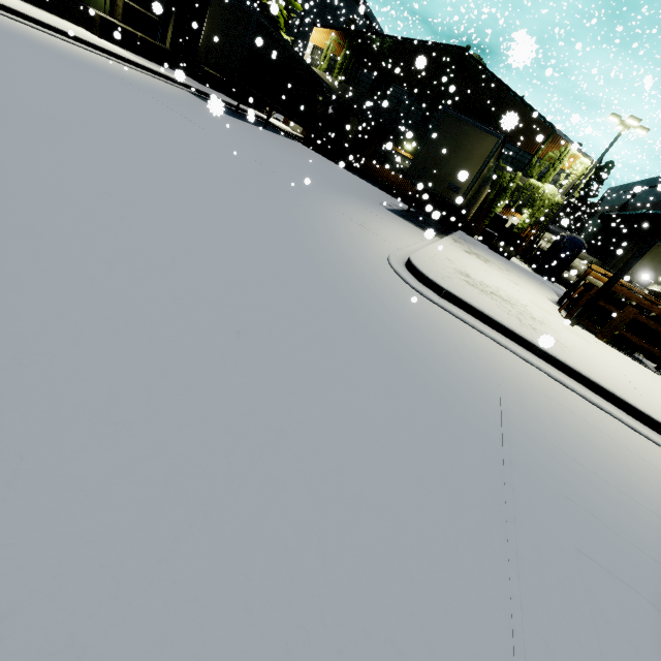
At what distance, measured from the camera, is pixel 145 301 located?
2.62 meters

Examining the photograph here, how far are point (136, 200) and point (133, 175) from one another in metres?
0.95

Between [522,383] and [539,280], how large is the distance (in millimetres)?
14795

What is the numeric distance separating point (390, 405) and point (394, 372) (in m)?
0.55

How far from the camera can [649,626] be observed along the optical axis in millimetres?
2260

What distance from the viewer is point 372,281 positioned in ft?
18.4

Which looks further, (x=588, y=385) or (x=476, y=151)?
(x=476, y=151)

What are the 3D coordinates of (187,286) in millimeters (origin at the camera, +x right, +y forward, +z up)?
(-1322, 3055, 406)

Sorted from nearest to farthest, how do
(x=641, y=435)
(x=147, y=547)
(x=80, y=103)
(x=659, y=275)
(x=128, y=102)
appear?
(x=147, y=547)
(x=641, y=435)
(x=80, y=103)
(x=128, y=102)
(x=659, y=275)

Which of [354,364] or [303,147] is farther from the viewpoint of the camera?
[303,147]

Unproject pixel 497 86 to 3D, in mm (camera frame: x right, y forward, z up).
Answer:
(11931, 23641, 17472)

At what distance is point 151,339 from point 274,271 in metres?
2.08

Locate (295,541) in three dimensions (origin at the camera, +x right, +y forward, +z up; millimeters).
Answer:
(-177, 1692, -1082)

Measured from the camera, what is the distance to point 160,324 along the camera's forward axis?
98.3 inches

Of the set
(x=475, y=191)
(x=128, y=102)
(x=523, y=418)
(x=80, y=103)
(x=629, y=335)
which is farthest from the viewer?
(x=475, y=191)

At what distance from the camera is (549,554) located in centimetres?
239

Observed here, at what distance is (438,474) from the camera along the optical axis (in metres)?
2.55

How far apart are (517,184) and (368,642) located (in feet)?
97.4

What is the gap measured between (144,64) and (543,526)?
20.8 metres

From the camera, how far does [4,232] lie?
2.55 m

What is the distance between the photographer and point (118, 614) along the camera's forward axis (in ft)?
3.98

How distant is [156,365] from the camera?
218 cm

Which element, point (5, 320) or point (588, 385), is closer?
point (5, 320)
